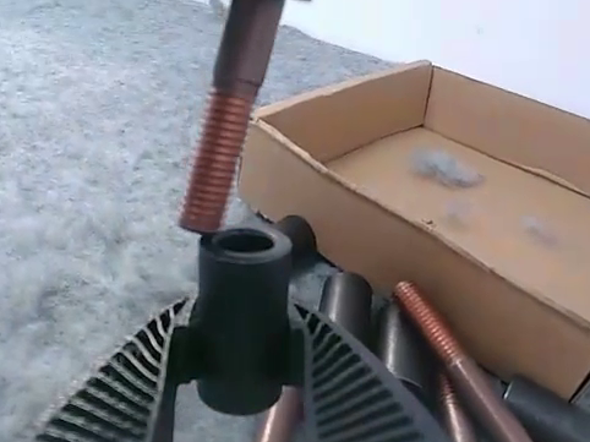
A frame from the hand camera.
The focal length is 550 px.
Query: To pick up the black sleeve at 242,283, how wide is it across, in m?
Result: 0.020 m.
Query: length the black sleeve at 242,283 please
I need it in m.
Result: 0.036 m.
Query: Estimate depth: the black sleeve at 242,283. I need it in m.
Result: 0.101 m.
